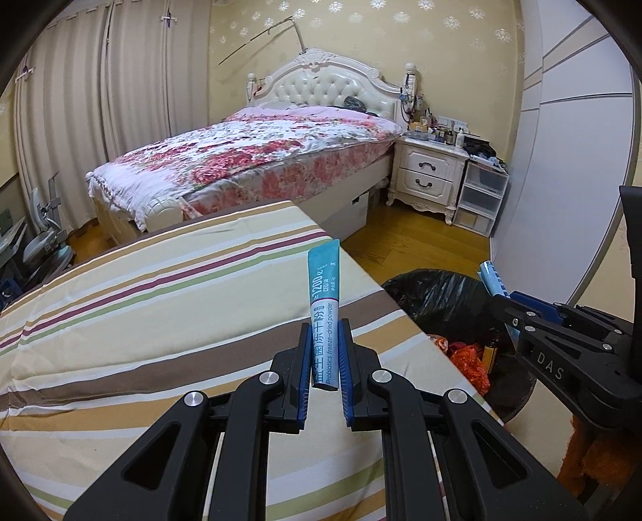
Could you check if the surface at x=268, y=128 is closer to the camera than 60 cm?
no

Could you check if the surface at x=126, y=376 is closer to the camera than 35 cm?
yes

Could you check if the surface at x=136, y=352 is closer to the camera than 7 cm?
no

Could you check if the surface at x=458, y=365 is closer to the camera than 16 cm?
no

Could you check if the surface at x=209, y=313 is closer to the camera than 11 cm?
no

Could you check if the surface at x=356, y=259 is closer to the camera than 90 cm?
no

